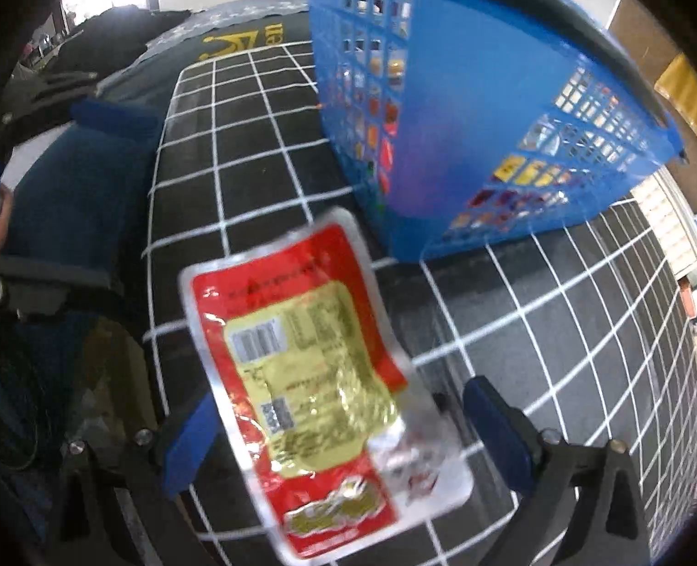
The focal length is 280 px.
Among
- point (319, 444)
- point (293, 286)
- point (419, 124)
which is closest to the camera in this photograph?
point (419, 124)

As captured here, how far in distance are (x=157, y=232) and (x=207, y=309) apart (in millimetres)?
67

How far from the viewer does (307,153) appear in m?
0.170

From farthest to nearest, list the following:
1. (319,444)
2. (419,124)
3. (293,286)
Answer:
(293,286) → (319,444) → (419,124)

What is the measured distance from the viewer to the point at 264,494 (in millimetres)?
88

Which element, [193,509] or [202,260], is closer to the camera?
[193,509]

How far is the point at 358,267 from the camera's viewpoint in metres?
0.127

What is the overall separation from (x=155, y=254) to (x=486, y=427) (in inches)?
7.01

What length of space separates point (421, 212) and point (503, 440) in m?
0.087

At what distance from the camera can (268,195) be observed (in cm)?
15.1

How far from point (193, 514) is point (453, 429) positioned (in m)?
0.126

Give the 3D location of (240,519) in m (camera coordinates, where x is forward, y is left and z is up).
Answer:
(0.081, 0.046, -0.100)

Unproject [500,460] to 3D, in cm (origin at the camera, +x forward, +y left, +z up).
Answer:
(6.9, -5.1, -5.8)

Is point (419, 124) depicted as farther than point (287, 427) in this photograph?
No

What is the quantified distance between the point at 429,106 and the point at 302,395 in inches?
4.36

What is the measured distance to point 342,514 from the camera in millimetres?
87

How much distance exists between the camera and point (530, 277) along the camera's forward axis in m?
0.147

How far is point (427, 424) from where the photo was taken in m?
0.108

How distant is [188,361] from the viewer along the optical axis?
0.108m

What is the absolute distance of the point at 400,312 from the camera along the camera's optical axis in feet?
0.424

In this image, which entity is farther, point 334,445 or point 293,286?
point 293,286

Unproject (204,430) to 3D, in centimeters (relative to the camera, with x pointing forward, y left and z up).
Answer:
(8.1, 5.2, -5.2)

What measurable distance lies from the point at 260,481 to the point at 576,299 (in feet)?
0.701
